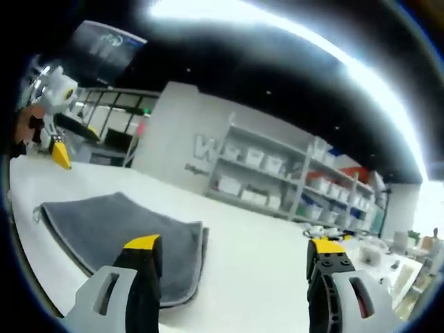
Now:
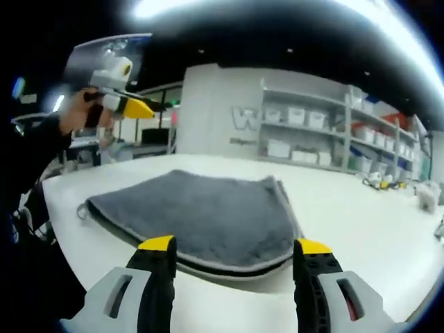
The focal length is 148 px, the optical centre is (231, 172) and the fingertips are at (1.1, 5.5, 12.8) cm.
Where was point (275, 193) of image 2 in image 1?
[197, 240]
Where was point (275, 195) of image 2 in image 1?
[197, 242]
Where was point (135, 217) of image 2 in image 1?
[77, 236]
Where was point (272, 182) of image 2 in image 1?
[199, 229]
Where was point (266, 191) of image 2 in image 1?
[191, 236]
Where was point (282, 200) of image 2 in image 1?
[199, 248]
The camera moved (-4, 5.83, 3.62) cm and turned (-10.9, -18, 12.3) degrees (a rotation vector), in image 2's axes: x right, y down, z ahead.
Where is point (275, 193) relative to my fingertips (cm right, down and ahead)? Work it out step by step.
Same point in image 1: (197, 240)
Lens distortion: too large to triangulate
Depth ≈ 31.8 cm
Right of the camera ≈ 9.8 cm
Down from the camera ≈ 4.6 cm
Offset = (right, down, depth) - fingertips = (9.8, 4.6, 31.8) - (1.1, 5.5, 12.8) = (8.7, -0.9, 19.0) cm
Would closing now pinch that exact spot? no
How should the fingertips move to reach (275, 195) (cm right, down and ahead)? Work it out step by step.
Same point in image 1: (197, 242)
Lens distortion: too large to triangulate
Depth ≈ 31.2 cm
Right of the camera ≈ 9.6 cm
Down from the camera ≈ 4.9 cm
Offset = (right, down, depth) - fingertips = (9.6, 4.9, 31.2) - (1.1, 5.5, 12.8) = (8.5, -0.6, 18.4) cm
Would closing now pinch that exact spot? no
